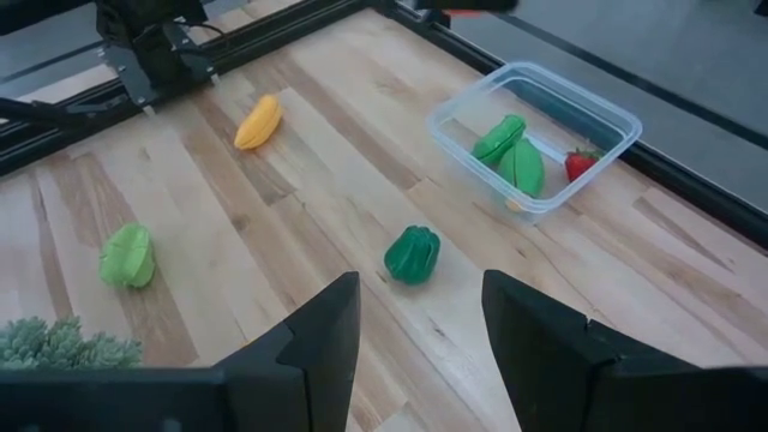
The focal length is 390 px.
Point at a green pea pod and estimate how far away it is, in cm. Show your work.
Pixel: (521, 166)
Opposite edges: (508, 151), (542, 186)
Span in the image = sqrt((542 - 508)^2 + (186 - 151)^2) = 49 px
Actual span: about 5.2 cm
Depth = focal length * actual span / span in the image = 390 * 5.2 / 49 = 41.4 cm
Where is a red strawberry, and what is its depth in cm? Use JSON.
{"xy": [574, 160], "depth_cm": 42.3}
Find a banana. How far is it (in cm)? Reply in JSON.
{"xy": [262, 120], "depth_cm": 50.7}
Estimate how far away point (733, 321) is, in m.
0.342
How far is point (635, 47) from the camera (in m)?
1.971
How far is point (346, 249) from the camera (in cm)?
41.5
